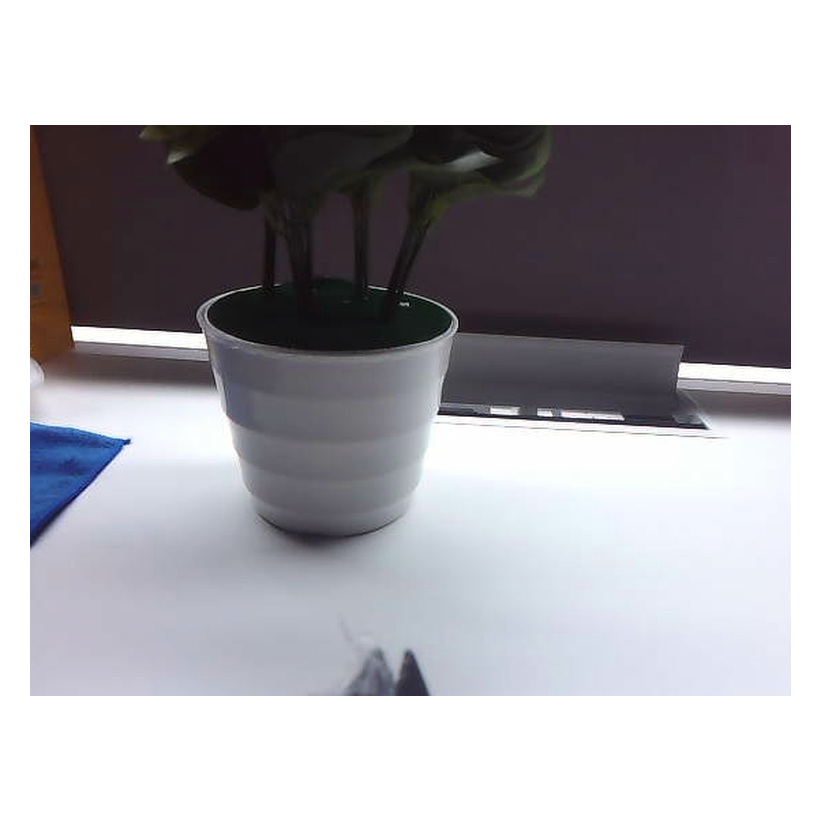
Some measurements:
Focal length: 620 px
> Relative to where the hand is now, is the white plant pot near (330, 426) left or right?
That's left.
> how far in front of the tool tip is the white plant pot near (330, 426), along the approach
I'd say 241 millimeters.
